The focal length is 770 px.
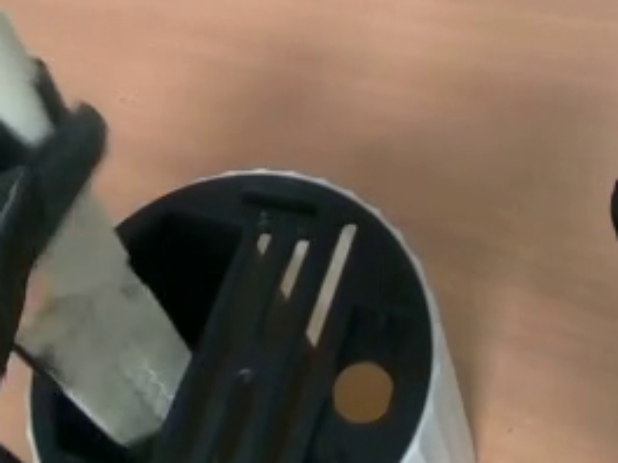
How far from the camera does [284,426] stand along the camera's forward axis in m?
0.246

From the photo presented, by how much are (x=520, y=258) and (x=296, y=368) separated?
0.252 meters

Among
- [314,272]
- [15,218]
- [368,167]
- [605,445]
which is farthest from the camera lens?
[368,167]

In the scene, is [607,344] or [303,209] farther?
[607,344]

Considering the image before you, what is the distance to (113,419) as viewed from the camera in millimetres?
256

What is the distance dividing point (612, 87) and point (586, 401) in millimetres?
218

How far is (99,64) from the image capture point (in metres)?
0.659

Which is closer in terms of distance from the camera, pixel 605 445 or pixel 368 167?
pixel 605 445

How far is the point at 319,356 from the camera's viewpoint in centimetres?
25.4

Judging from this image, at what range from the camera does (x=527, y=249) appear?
0.470 m

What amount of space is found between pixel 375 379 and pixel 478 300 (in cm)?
22.8

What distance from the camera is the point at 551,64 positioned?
538 mm

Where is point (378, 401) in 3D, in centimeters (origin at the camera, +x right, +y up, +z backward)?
(2.1, -5.3, -24.3)

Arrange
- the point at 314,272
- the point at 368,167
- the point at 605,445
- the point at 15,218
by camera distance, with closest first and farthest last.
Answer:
1. the point at 15,218
2. the point at 314,272
3. the point at 605,445
4. the point at 368,167

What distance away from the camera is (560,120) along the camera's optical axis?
51.2 centimetres

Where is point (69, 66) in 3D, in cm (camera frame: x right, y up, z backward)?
(-21.5, 14.8, -66.7)

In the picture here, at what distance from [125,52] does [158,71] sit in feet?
0.154

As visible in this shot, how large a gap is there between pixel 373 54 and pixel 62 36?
30.4 centimetres

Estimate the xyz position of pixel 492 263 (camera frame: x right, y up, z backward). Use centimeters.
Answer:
(11.1, -1.9, -47.1)

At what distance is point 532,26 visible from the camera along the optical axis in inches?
22.05

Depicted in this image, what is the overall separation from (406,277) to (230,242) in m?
0.069

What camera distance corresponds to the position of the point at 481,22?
0.575 m

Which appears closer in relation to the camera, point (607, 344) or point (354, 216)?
point (354, 216)
